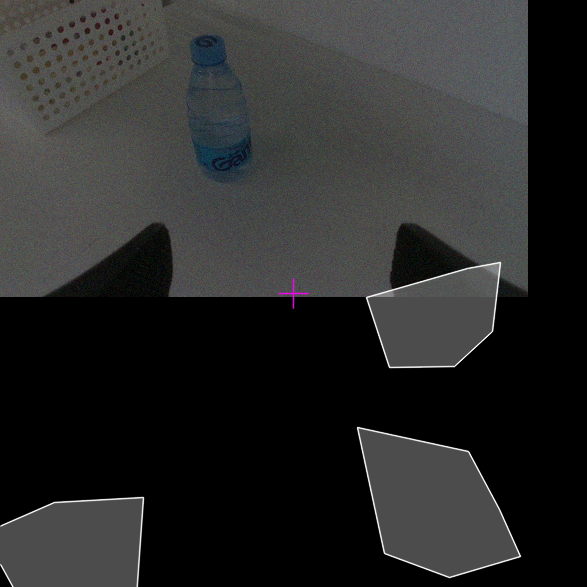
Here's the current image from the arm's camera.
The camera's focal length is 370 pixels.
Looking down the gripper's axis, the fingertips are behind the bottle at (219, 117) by 24.5 centimetres.
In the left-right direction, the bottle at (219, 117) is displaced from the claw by 5.1 centimetres left.
